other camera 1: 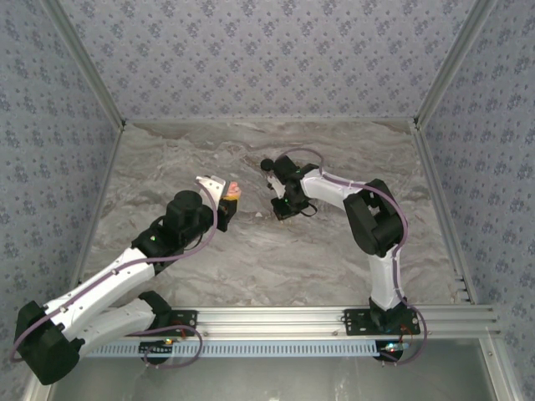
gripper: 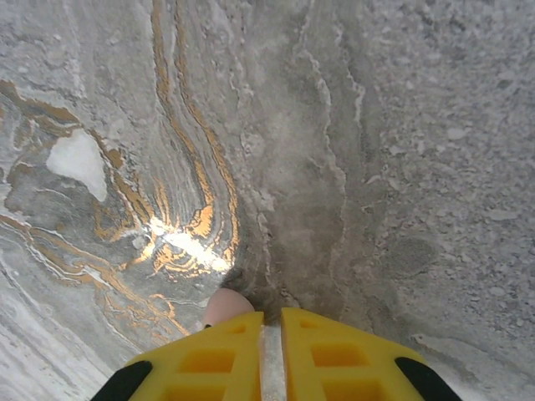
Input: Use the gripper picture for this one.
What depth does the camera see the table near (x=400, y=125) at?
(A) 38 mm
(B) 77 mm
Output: (B)
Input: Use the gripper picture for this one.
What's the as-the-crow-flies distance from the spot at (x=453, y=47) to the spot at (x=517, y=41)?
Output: 12 mm
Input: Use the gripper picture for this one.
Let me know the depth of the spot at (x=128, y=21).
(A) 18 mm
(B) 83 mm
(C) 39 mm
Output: (B)
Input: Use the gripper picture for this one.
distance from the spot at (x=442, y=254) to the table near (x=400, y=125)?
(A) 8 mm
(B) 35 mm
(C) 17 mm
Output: (B)
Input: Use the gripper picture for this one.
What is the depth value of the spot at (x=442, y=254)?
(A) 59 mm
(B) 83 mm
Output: (B)
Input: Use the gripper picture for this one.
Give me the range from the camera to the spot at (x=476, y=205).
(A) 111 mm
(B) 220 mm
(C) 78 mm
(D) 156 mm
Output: (C)
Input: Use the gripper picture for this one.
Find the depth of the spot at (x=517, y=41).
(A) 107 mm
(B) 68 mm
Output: (B)
